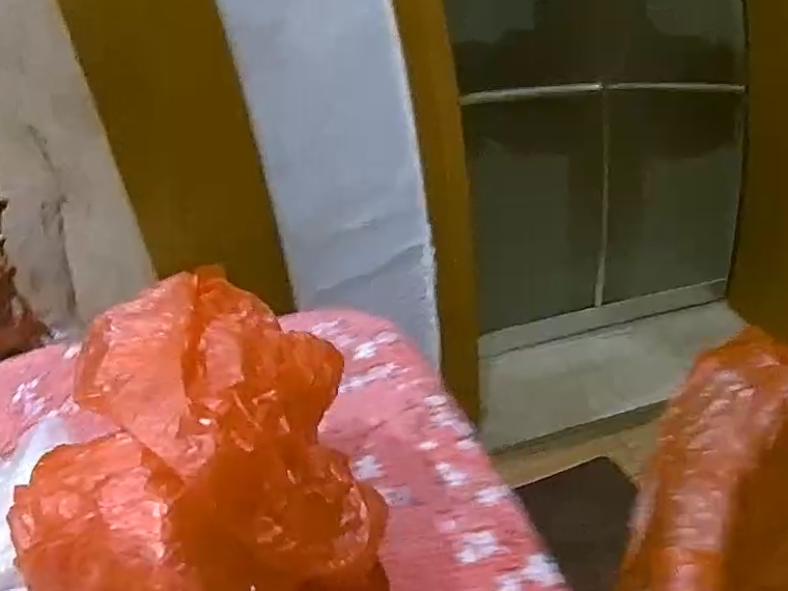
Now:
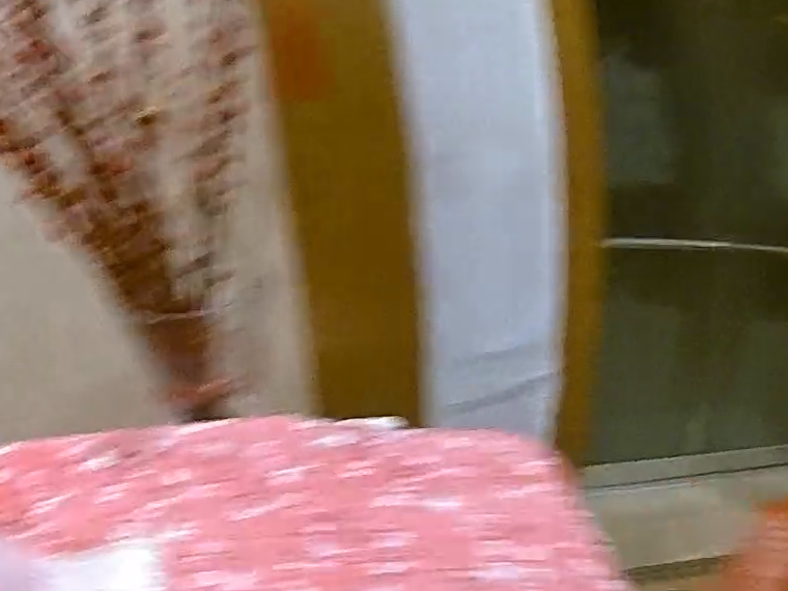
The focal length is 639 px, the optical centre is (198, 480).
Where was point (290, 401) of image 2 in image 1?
hidden
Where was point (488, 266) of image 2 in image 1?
[334, 138]
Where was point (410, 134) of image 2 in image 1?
[220, 13]
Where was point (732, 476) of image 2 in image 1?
[647, 323]
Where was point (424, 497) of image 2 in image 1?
hidden
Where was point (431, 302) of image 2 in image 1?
[277, 187]
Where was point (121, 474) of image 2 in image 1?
out of view
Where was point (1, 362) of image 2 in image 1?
out of view
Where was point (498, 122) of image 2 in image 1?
out of view
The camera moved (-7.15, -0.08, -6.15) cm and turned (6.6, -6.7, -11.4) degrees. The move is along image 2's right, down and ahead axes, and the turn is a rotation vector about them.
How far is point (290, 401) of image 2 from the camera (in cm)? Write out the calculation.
Same point in image 1: hidden, so can't triangulate
Estimated depth ≈ 88.7 cm
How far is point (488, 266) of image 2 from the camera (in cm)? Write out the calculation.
Same point in image 1: (334, 138)
Lens distortion: too large to triangulate
Estimated depth ≈ 73.3 cm
